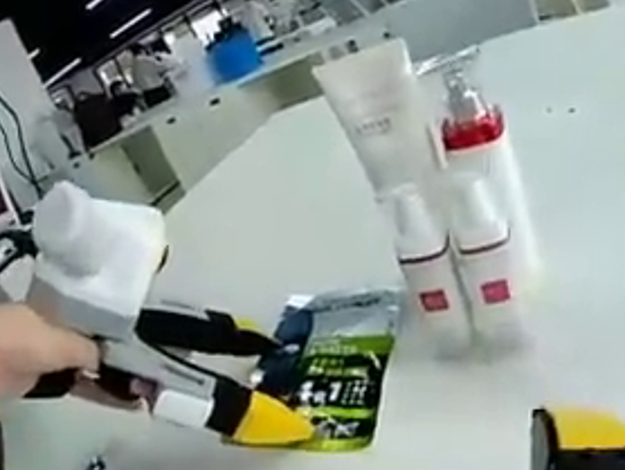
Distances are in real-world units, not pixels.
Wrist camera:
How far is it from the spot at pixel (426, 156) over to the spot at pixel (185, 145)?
296.1 centimetres
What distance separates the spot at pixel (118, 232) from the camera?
23.0 centimetres
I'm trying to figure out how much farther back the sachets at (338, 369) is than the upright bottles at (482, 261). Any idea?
8.3 centimetres
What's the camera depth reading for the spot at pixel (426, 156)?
28.1 centimetres
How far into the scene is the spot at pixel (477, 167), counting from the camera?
25.7 centimetres
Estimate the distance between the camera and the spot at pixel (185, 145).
304.2 centimetres
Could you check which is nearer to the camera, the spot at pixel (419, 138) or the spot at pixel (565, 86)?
the spot at pixel (419, 138)
